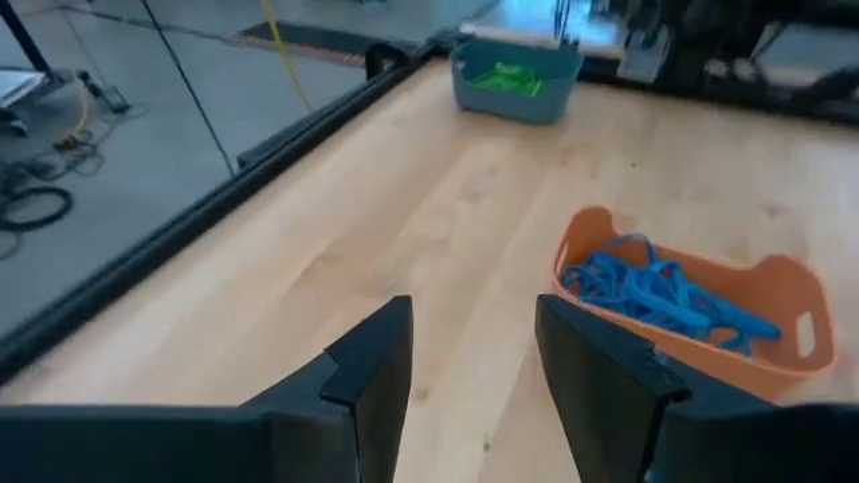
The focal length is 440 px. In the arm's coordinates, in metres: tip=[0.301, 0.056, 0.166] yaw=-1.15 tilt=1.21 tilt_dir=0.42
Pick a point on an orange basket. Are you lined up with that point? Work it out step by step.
Orange basket: at (776, 289)
Where the gripper would land if lowered vertically: below the picture
Gap right in the picture ≈ 0.216 m
Gap up in the picture ≈ 0.128 m
Picture right, in the arm's axes = (cos(yaw), sin(yaw)) = (cos(-1.15), sin(-1.15)) = (0.408, -0.913)
Picture up, in the arm's axes = (-sin(yaw), cos(yaw)) = (0.913, 0.408)
Move = gap right * picture right + gap up * picture up = 0.216 * (0.408, -0.913) + 0.128 * (0.913, 0.408) = (0.205, -0.145) m
Target = tip + move = (0.301, 0.056) + (0.205, -0.145) = (0.506, -0.089) m
Distance to move = sqrt(0.205^2 + (-0.145)^2) = 0.251 m
Lined up (within 0.02 m)? 0.251 >= 0.02, so no
